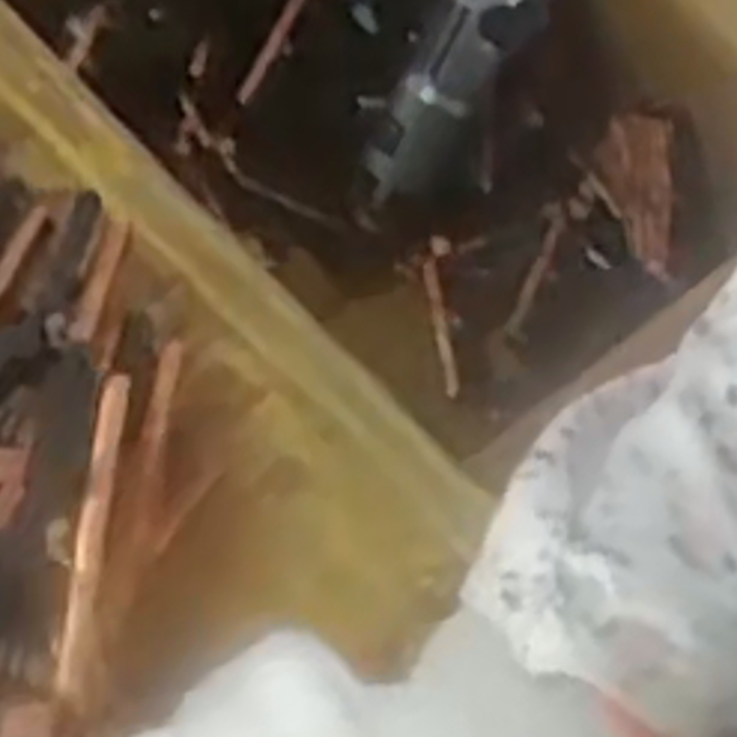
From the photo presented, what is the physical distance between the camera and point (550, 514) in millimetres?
363

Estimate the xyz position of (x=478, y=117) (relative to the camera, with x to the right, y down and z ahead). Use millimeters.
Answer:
(51, -115, 759)

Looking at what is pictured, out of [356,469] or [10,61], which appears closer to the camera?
[356,469]

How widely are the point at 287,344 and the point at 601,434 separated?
11.2 cm

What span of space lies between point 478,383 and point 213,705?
441 millimetres

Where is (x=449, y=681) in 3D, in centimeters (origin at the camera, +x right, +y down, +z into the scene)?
(1.6, 6.0, 33.2)

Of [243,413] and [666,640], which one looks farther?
[243,413]

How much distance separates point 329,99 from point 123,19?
4.39 inches

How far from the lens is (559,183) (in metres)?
0.865

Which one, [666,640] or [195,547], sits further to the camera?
[195,547]

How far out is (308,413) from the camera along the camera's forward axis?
17.91 inches

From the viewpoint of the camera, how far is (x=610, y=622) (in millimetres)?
338

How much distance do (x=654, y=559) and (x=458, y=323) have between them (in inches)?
17.30

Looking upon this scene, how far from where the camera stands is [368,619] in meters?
0.425

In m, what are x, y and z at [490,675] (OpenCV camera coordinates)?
(0.024, 0.059, 0.334)

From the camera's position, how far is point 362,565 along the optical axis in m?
0.433

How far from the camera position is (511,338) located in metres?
0.780

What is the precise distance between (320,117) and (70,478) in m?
0.502

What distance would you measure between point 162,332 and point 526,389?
319 millimetres

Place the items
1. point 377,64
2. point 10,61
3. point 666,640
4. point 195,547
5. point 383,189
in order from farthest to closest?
point 377,64
point 383,189
point 10,61
point 195,547
point 666,640

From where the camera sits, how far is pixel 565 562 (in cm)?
34.9

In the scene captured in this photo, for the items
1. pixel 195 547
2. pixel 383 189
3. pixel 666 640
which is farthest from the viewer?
pixel 383 189

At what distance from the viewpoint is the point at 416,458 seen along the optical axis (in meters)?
0.448
